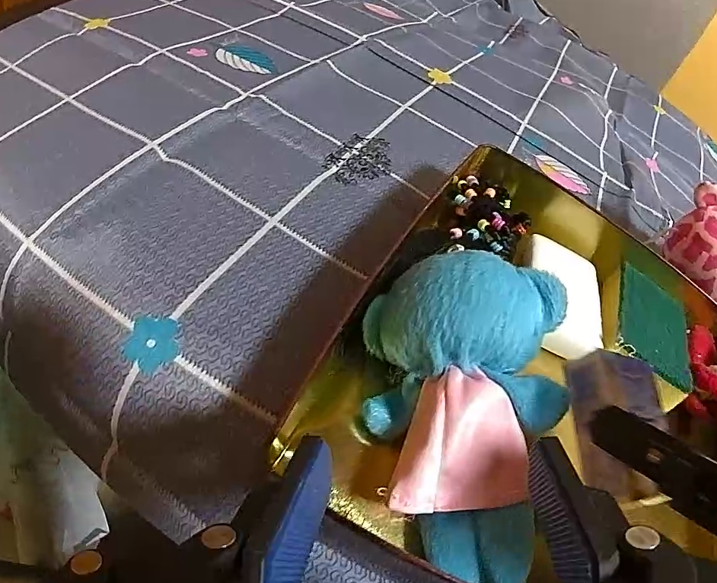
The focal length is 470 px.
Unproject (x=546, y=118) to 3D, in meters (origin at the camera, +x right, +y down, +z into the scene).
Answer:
(0.218, -0.211, 0.500)

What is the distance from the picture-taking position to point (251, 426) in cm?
19.6

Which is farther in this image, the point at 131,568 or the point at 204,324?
the point at 204,324

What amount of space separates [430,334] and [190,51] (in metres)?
0.355

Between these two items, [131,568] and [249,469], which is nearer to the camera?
[131,568]

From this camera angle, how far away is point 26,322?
0.643 feet

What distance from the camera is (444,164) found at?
373 millimetres

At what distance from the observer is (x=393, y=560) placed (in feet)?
0.571

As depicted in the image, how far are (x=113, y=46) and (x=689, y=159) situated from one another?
2.747ft

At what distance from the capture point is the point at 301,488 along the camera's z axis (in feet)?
0.309

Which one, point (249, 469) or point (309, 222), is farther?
point (309, 222)

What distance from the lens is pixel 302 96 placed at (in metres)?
0.369

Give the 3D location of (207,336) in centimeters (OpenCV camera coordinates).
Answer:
(-7.2, 2.0, 21.4)

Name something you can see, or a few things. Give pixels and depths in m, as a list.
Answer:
- blue teddy bear (470, 322): 0.179 m
- gold tray (508, 170): 0.321 m
- grey checked bedsheet (135, 132): 0.285 m
- tissue pack (615, 391): 0.178 m

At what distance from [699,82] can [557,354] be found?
95.1cm

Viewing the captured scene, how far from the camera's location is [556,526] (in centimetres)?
8.3

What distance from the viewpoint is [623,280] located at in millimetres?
300

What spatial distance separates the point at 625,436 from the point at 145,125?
1.104 feet
